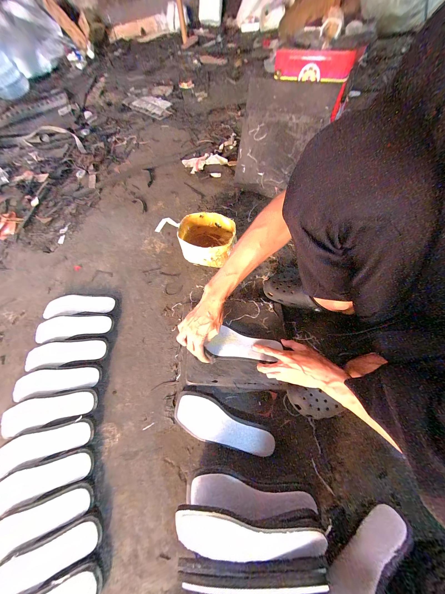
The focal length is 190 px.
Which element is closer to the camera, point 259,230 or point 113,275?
point 259,230

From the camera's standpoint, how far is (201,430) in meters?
0.480

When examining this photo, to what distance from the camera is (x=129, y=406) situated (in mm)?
524

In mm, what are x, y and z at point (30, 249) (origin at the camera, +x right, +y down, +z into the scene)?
(-779, -194, 775)

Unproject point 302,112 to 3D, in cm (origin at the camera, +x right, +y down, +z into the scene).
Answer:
(27.9, -64.3, 66.9)

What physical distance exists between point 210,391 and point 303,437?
0.834 feet

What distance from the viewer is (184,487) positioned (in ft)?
1.460

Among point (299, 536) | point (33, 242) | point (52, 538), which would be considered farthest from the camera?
point (33, 242)

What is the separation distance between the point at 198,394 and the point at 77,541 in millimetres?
377

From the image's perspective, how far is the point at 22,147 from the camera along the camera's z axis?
109.7cm

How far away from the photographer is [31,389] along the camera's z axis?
1.776 ft

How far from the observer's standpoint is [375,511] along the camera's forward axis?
385mm

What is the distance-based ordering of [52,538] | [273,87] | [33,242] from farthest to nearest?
[33,242] > [273,87] > [52,538]

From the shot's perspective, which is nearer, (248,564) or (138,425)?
(248,564)

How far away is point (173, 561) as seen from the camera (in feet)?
1.306

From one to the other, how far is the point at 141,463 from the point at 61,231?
0.910m

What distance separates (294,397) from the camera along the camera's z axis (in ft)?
1.522

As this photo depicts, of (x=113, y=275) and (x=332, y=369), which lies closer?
(x=332, y=369)

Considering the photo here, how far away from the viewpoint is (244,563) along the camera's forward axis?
1.095 feet

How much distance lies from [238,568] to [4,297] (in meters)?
1.016

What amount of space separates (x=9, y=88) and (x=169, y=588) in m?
2.437

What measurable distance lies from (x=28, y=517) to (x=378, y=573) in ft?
2.313

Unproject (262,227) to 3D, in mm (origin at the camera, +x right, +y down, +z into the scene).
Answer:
(78, -136, 374)
